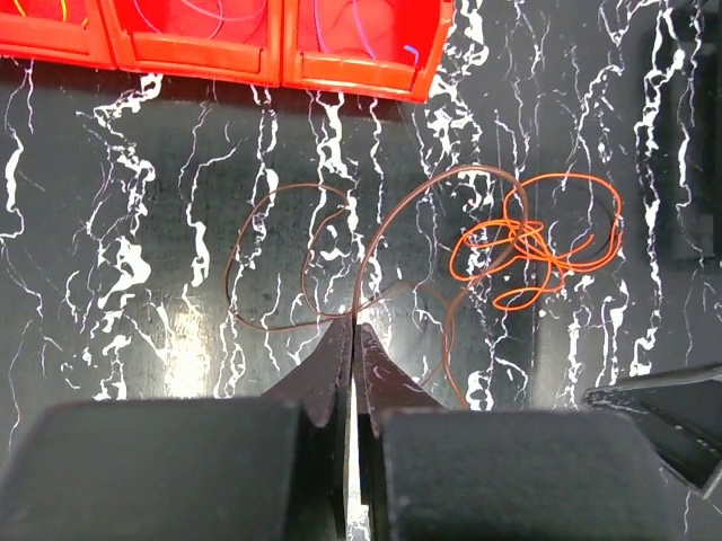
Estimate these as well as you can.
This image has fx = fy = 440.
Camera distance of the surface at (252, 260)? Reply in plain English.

0.368 meters.

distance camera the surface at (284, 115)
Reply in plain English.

Maybe 0.374 meters.

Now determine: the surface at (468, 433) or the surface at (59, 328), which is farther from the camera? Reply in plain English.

The surface at (59, 328), by depth.

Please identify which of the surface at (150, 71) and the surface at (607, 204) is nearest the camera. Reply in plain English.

The surface at (150, 71) is nearer the lens.

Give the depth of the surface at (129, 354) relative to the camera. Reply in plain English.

Depth: 0.350 meters.

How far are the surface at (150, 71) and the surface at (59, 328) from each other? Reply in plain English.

Just about 0.212 meters.

